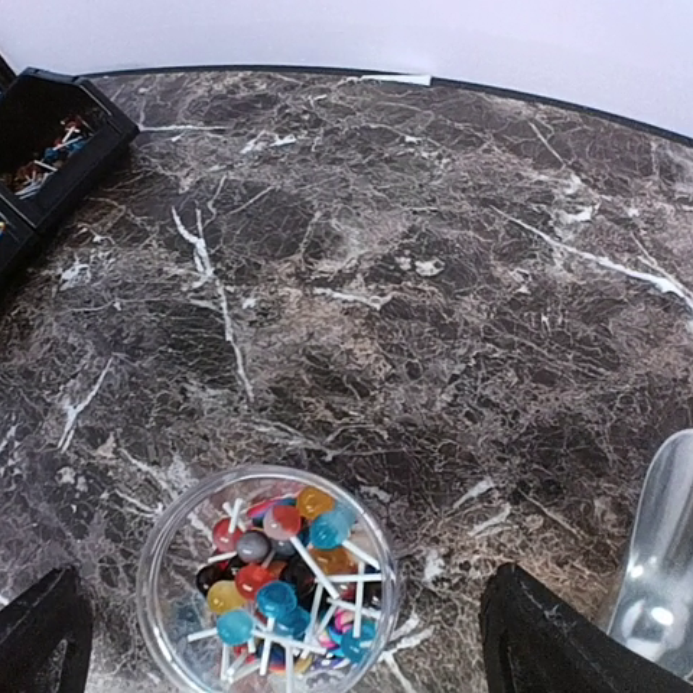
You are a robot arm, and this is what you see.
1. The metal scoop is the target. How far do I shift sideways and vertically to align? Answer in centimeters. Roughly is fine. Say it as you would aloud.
Right by seventeen centimetres, down by six centimetres
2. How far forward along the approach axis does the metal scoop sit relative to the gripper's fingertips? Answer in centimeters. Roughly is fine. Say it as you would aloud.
Four centimetres
